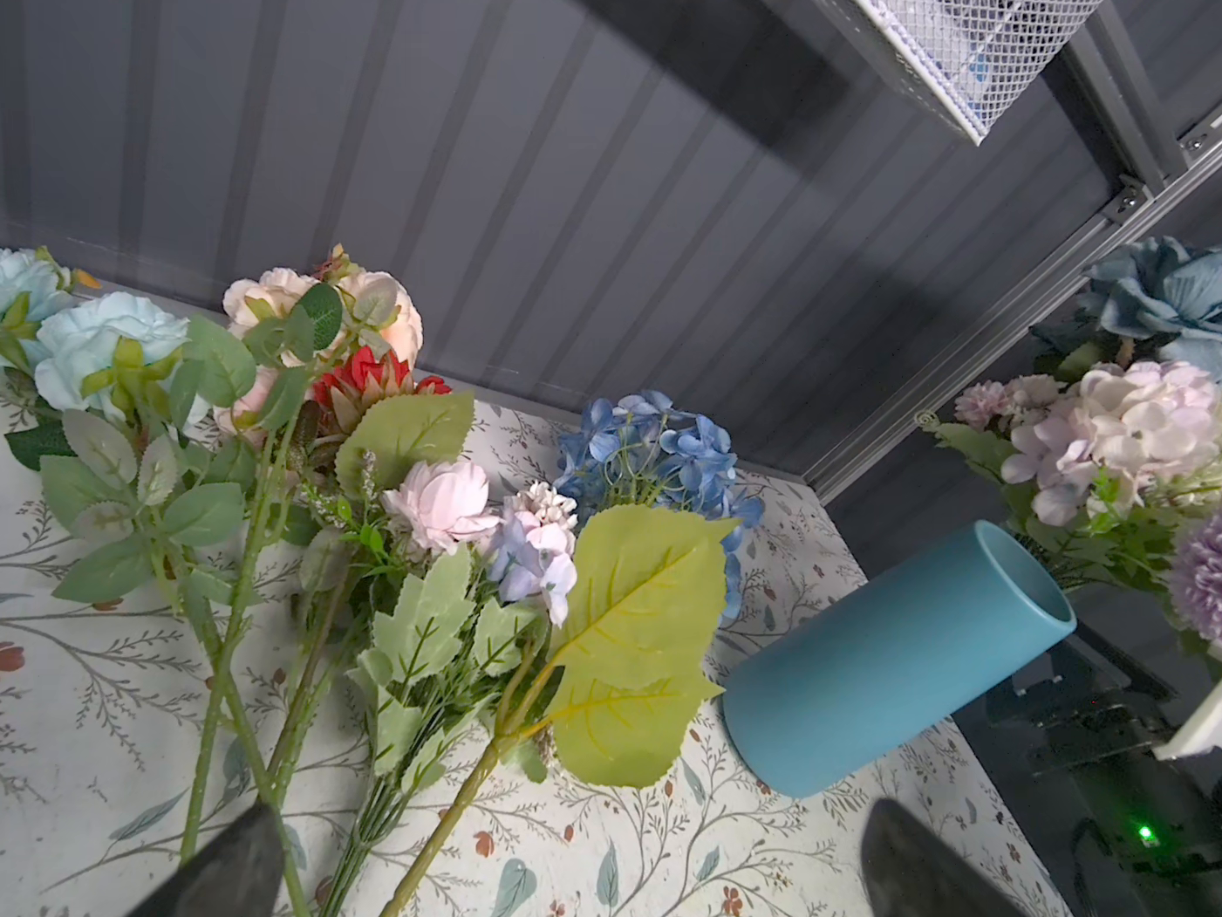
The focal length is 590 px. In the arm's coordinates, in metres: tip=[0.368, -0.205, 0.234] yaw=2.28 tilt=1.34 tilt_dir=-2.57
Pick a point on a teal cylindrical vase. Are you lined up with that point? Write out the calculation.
Teal cylindrical vase: pixel (966, 610)
Going straight down, the gripper lands: below the picture
Offset right in the picture ≈ 0.274 m
Offset up in the picture ≈ 0.166 m
Picture right, in the arm's axes = (cos(yaw), sin(yaw)) = (cos(2.28), sin(2.28)) = (-0.651, 0.759)
Picture up, in the arm's axes = (-sin(yaw), cos(yaw)) = (-0.759, -0.651)
Move = offset right * picture right + offset up * picture up = 0.274 * (-0.651, 0.759) + 0.166 * (-0.759, -0.651) = (-0.304, 0.100) m
New position = tip + move = (0.368, -0.205) + (-0.304, 0.100) = (0.064, -0.105) m
Distance to move = sqrt((-0.304)^2 + 0.100^2) = 0.320 m
Lined up (within 0.02 m)? 0.320 >= 0.02, so no
